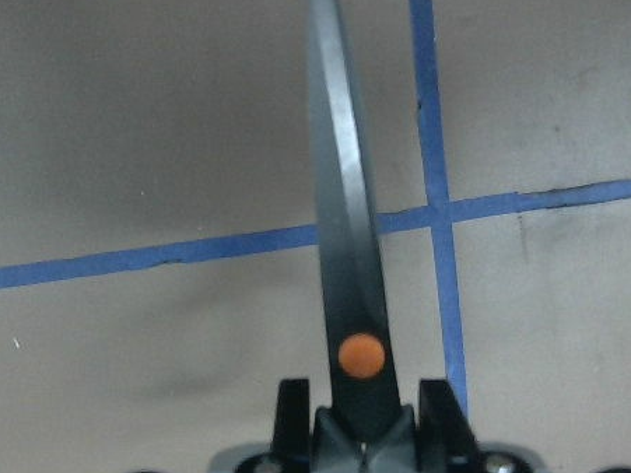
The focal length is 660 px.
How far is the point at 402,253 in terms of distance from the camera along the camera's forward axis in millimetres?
306

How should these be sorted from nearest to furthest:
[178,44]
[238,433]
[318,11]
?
[318,11] < [178,44] < [238,433]

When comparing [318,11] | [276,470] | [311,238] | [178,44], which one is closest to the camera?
[276,470]

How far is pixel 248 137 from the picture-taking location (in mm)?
288

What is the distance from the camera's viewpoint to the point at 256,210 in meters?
0.296

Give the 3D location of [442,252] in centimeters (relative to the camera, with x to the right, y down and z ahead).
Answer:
(6.0, 0.8, 30.7)

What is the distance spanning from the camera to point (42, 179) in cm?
28.6

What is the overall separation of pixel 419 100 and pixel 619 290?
13.8 cm

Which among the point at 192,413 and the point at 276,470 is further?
the point at 192,413

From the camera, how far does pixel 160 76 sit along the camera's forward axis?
280 mm

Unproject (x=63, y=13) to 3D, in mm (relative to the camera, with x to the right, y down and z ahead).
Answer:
(-103, -91, 271)

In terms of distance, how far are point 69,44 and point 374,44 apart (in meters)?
0.127

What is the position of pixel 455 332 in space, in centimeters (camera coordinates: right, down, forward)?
(6.8, 4.7, 31.8)

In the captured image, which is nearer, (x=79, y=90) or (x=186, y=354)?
(x=79, y=90)

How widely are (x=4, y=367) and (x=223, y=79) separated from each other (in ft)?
0.551

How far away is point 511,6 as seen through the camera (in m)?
0.283

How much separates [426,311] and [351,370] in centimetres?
16.9

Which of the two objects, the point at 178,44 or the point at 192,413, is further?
the point at 192,413

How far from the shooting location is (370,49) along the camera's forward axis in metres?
0.283

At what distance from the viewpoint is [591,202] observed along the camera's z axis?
0.307 metres

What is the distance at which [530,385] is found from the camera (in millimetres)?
328

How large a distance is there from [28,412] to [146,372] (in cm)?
6.0

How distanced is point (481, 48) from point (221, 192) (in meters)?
0.130
